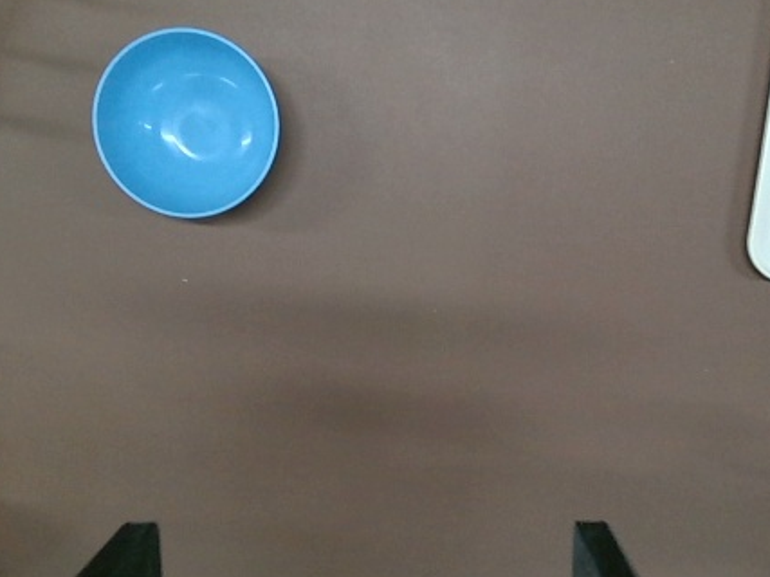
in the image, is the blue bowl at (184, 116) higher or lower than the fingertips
Higher
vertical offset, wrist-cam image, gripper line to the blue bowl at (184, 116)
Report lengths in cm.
Up 15.0 cm
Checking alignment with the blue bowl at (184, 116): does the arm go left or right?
Left
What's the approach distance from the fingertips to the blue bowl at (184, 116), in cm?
38.8 cm
